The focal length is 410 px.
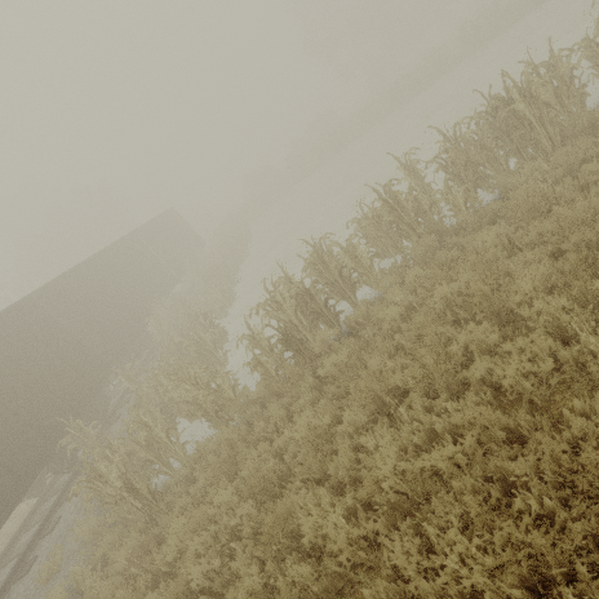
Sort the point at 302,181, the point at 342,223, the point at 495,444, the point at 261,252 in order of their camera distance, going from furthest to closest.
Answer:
the point at 302,181 > the point at 261,252 > the point at 342,223 > the point at 495,444

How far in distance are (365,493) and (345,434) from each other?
130 cm

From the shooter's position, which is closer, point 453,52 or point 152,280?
point 152,280

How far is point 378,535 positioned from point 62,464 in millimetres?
10214

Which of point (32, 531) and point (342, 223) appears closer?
point (32, 531)

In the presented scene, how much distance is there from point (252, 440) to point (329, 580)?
10.9 feet

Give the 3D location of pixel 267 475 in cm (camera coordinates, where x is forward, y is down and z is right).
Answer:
(589, 255, -47)

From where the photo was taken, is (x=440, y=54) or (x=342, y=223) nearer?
(x=342, y=223)

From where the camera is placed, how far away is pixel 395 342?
6660 mm

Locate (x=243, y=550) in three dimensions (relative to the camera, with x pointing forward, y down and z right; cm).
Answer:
(558, 346, -78)

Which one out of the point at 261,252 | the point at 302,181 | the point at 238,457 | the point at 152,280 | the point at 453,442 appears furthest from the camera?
the point at 302,181

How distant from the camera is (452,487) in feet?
14.3

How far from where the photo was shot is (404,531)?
4160 mm

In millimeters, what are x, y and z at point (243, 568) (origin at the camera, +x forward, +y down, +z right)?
(4646, 3096, -651)

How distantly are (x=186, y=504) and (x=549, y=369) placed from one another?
6.23 m

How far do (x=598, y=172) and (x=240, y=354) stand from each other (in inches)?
403

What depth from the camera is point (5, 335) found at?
1152 cm

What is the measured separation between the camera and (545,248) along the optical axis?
6.01 metres

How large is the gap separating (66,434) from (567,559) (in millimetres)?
11786

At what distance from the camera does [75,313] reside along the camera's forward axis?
1461 cm

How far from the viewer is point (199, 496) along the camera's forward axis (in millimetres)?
7342
